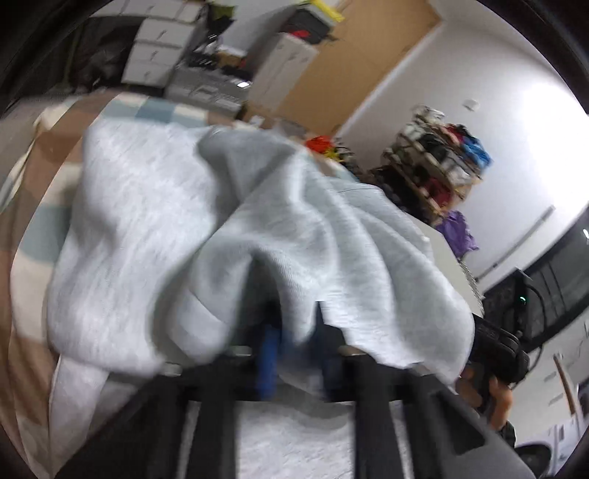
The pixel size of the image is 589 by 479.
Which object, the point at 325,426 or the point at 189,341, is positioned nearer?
the point at 189,341

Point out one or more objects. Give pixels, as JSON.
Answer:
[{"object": "checked bed cover", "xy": [44, 155]}, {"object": "light grey sweatshirt", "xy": [147, 206]}]

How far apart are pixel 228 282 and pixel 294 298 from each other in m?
0.031

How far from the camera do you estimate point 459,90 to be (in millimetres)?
1098

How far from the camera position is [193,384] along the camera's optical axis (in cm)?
6.1

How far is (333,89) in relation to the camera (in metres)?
1.655

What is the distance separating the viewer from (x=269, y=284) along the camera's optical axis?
0.100 meters

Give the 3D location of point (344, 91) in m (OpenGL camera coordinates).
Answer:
(0.450, 1.474, -1.694)

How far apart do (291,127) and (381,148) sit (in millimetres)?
805

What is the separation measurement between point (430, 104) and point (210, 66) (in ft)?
5.378

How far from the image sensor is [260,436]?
0.114 m

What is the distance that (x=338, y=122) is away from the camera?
1.989m

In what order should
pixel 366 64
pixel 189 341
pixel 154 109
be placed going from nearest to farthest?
pixel 189 341, pixel 154 109, pixel 366 64

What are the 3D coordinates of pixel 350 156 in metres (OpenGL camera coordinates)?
(0.467, 0.822, -1.804)

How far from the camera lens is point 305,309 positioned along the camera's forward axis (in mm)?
92

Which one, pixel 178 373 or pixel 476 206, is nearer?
pixel 178 373

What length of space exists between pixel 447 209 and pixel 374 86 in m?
1.445

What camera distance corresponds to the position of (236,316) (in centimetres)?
9.6
